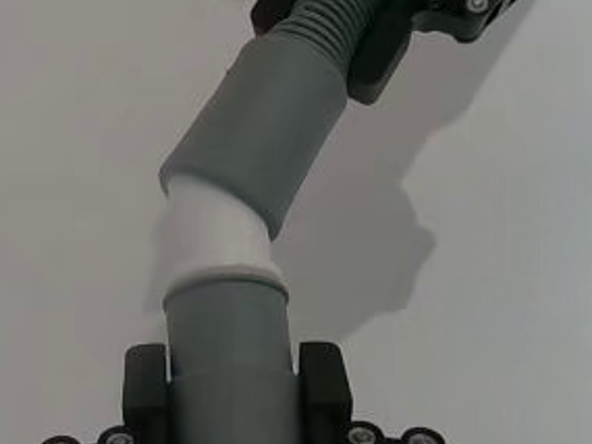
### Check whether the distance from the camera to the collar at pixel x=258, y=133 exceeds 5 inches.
Yes.

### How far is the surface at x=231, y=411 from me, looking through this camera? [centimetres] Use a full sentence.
The z-distance from the camera to the surface at x=231, y=411 is 14.1 centimetres.

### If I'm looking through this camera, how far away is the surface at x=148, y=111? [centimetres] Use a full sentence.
From where the picture was taken, the surface at x=148, y=111 is about 33.8 centimetres away.

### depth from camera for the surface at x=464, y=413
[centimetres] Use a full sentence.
The surface at x=464, y=413 has a depth from the camera of 25.7 centimetres.

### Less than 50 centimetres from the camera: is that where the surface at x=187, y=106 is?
Yes.

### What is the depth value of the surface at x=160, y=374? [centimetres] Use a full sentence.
The z-distance from the camera to the surface at x=160, y=374 is 14.7 centimetres.

